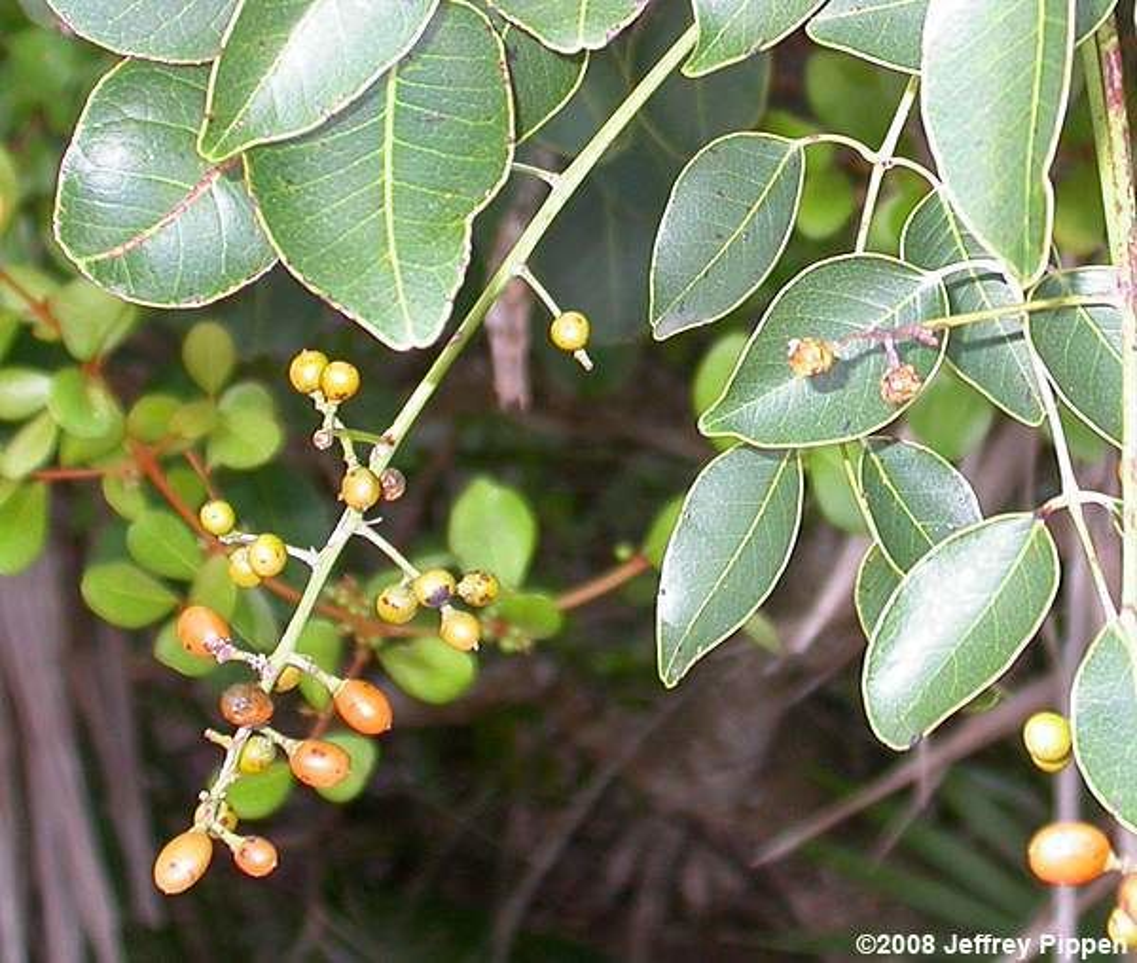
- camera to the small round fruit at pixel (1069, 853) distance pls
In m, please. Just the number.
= 0.399
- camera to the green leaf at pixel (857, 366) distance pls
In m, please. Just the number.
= 0.431
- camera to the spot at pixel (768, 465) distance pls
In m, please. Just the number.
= 0.461
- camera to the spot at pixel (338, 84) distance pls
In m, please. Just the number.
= 0.394
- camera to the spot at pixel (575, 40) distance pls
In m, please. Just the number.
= 0.405
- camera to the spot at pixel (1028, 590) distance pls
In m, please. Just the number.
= 0.414
